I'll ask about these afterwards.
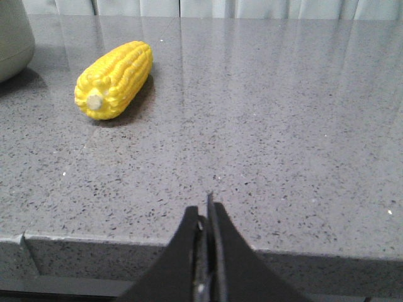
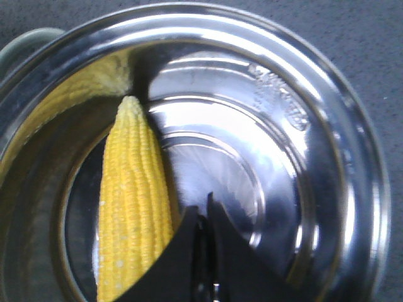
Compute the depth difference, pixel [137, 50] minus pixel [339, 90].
About 4.7cm.
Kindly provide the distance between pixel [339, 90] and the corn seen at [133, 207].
About 14.0cm.
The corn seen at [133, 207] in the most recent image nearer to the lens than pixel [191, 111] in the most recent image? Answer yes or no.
Yes.
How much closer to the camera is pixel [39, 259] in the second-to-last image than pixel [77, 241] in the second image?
5.8cm.
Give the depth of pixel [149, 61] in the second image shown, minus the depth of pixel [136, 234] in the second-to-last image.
4.2cm.
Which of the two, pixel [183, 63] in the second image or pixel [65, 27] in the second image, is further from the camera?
Pixel [65, 27] in the second image.
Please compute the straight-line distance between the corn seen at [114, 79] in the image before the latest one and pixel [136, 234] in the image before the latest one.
About 14.8cm.
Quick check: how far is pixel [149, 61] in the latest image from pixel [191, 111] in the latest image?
About 5.5cm.
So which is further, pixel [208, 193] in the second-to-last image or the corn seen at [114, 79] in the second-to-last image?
The corn seen at [114, 79] in the second-to-last image.
